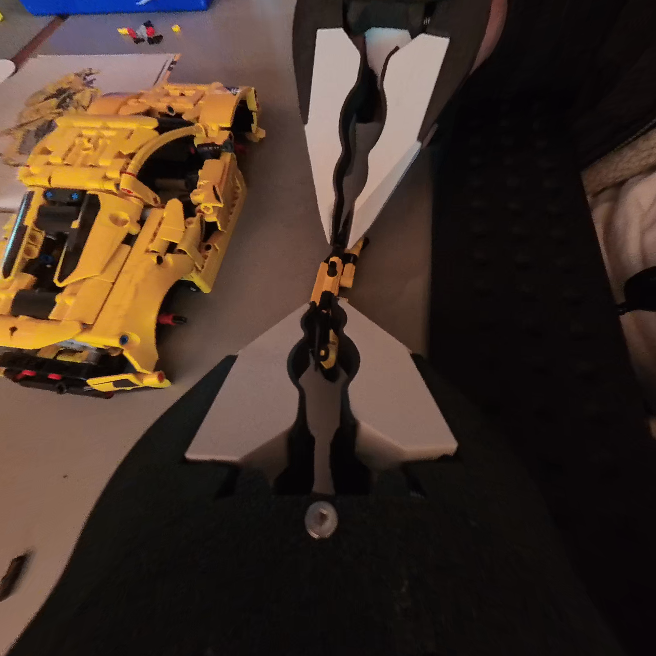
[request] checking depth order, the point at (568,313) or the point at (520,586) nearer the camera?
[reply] The point at (520,586)
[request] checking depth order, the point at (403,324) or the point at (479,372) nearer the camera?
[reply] The point at (479,372)
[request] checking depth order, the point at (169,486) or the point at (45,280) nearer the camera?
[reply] The point at (169,486)
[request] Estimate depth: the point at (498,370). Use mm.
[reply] 144 millimetres
